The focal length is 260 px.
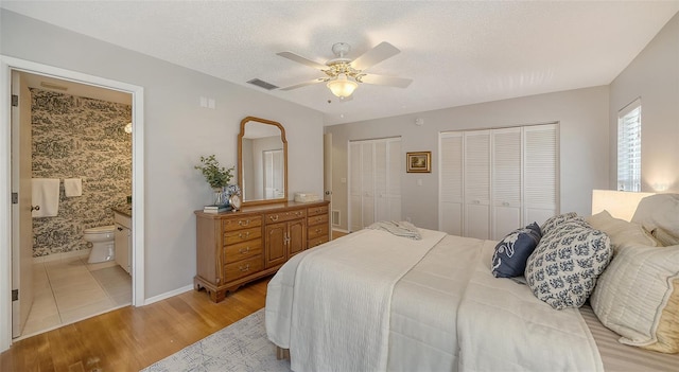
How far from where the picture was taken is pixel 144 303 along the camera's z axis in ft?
8.30

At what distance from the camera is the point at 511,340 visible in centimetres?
101

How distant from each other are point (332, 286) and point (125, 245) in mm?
3137

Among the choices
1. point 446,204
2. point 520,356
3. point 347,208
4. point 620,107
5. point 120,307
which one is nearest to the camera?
point 520,356

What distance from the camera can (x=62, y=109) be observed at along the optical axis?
3639mm

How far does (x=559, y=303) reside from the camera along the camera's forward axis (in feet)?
3.77

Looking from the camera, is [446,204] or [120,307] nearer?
[120,307]

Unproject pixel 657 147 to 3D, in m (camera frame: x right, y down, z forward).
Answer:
(2.59, -0.31, 2.09)

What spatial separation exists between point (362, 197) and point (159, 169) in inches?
150

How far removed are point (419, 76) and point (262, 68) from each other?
5.87 ft

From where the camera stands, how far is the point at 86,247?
3896mm

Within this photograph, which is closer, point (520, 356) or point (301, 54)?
point (520, 356)

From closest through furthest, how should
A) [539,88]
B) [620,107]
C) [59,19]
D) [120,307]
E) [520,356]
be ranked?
[520,356], [59,19], [120,307], [620,107], [539,88]

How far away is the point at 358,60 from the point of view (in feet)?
6.45

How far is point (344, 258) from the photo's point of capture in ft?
5.69

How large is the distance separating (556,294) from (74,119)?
5669 mm

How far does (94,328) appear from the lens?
2146 mm

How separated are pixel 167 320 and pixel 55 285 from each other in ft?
5.72

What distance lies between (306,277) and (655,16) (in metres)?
3.12

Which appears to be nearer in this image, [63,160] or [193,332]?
[193,332]

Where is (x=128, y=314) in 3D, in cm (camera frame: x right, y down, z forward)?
(-195, 119, 236)

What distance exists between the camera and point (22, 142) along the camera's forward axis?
2.15 meters

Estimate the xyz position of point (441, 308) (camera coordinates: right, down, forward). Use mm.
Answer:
(479, 575, 1196)
